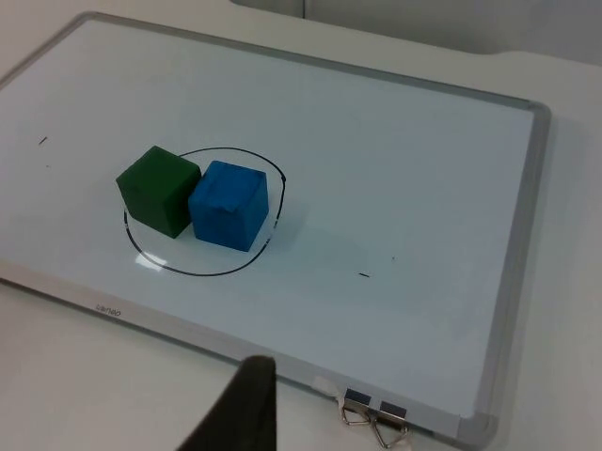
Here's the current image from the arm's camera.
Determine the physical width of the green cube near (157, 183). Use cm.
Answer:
5.7
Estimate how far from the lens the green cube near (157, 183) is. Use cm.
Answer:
46.7
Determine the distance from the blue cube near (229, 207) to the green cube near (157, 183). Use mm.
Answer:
67
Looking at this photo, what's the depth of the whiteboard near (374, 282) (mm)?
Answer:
463
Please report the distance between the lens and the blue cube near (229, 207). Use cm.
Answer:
44.6
